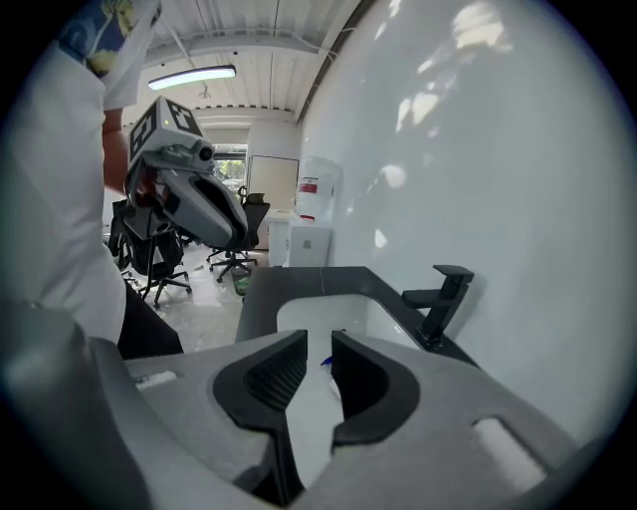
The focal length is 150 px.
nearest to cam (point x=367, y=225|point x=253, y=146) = Point x=367, y=225
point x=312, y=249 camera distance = 105.8 cm
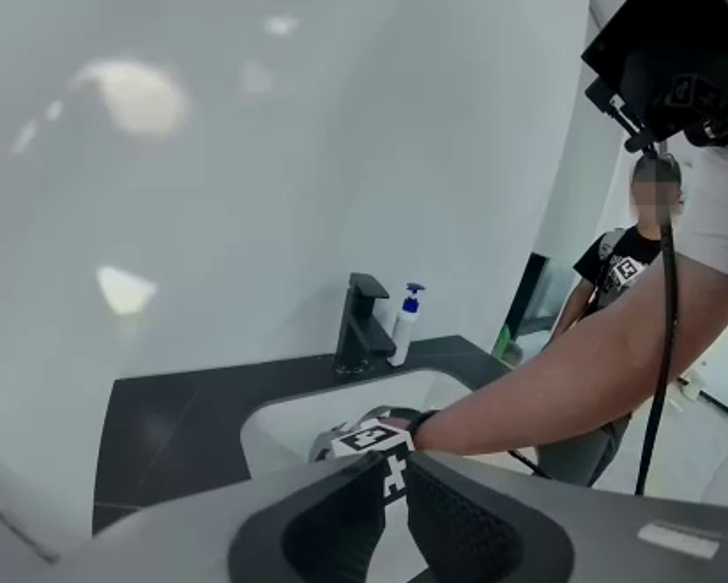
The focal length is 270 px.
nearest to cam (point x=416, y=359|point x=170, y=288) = Point x=170, y=288
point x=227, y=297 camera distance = 40.2 cm
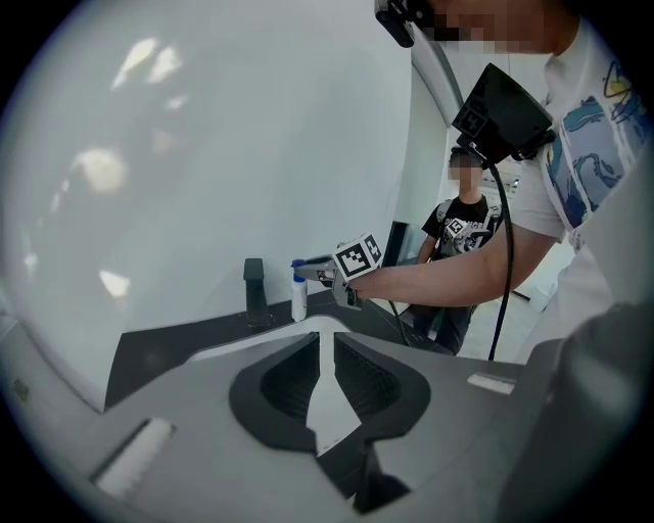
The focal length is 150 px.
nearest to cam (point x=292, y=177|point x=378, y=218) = Point x=292, y=177
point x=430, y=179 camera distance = 133.6 cm
